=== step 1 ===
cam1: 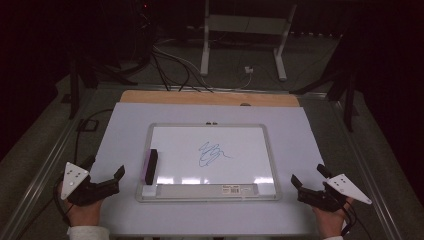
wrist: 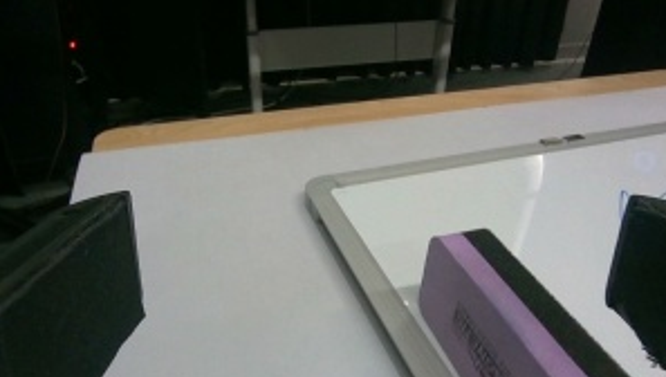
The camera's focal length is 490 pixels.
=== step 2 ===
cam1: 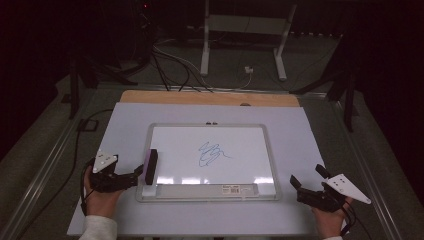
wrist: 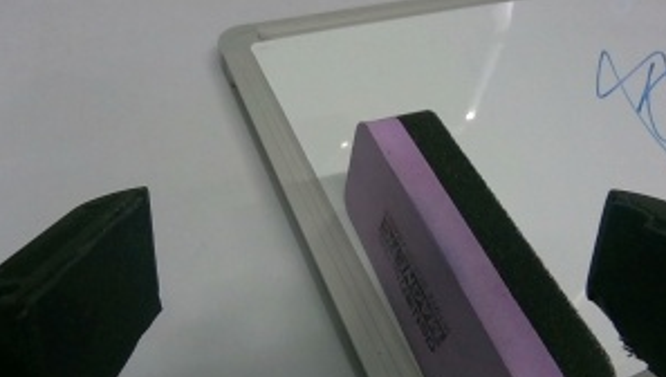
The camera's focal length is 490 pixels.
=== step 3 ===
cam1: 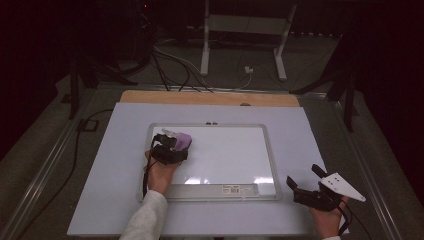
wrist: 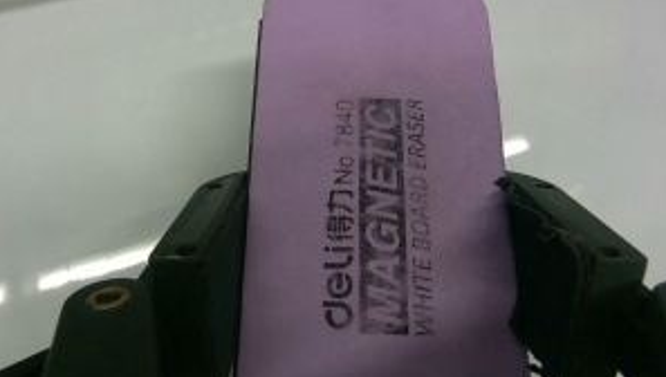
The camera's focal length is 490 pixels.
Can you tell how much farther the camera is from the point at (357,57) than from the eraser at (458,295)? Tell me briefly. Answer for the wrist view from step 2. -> Estimated 14.7 cm.
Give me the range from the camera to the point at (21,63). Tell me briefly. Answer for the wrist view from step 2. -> Somewhere near 26.8 cm.
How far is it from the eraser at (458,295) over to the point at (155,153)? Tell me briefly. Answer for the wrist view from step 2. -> Somewhere around 16.0 cm.
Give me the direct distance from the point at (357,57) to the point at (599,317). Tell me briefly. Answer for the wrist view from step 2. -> Approximately 18.0 cm.
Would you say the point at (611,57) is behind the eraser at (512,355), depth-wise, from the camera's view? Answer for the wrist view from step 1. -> yes
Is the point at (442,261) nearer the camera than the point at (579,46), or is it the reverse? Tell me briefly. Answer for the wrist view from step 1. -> The point at (442,261) is closer to the camera.
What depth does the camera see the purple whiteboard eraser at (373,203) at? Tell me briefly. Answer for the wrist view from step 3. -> About 8.6 cm from the camera.
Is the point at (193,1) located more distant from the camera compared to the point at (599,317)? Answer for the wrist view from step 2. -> yes
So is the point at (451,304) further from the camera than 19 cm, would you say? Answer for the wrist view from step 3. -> no
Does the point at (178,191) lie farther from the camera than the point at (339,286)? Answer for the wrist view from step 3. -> yes
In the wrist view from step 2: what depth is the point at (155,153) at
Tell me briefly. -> I'd say 23.1 cm.
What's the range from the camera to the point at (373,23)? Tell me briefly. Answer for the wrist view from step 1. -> Maybe 202.7 cm.
